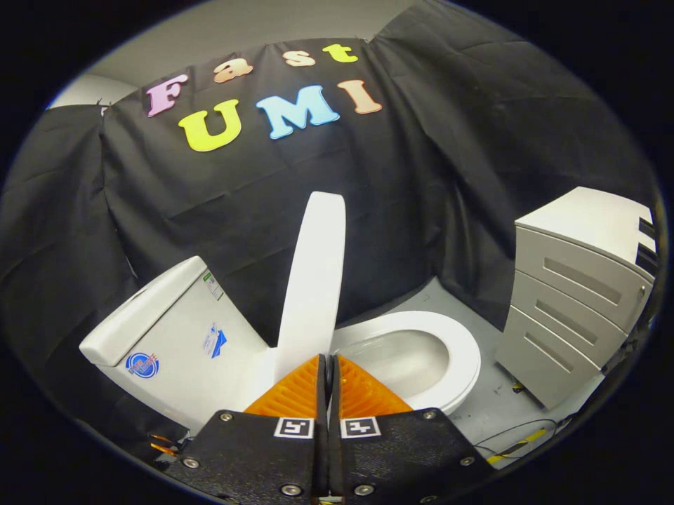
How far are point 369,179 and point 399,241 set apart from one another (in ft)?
1.315

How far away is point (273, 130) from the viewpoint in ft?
3.141

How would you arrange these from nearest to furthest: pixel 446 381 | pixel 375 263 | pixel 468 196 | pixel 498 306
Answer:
1. pixel 446 381
2. pixel 498 306
3. pixel 468 196
4. pixel 375 263

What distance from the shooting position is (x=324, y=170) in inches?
41.02

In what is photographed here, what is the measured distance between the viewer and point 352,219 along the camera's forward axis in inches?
43.53

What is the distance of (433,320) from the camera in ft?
1.410

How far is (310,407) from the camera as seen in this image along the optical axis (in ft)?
0.257

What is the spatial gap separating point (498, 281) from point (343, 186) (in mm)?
901

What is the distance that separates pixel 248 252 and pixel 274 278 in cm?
18.5

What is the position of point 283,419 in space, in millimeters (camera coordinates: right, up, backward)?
(-20, -72, -62)

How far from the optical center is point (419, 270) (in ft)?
4.073

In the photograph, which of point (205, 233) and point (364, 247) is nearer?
point (205, 233)

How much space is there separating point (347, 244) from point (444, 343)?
799 mm

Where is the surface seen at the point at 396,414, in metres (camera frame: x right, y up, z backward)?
(0.023, -0.070, -0.064)

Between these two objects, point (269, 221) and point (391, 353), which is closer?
point (391, 353)

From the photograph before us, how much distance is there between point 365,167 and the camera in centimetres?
108.2

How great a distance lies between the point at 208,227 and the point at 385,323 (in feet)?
2.948

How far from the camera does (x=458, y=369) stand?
11.94 inches

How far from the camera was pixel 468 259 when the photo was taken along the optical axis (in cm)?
101.3

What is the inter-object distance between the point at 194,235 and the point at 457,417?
4.365ft

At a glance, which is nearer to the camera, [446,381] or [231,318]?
[446,381]

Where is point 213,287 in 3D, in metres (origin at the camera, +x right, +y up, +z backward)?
(-0.262, -0.082, -0.433)

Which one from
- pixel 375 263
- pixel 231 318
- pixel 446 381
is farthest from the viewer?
pixel 375 263
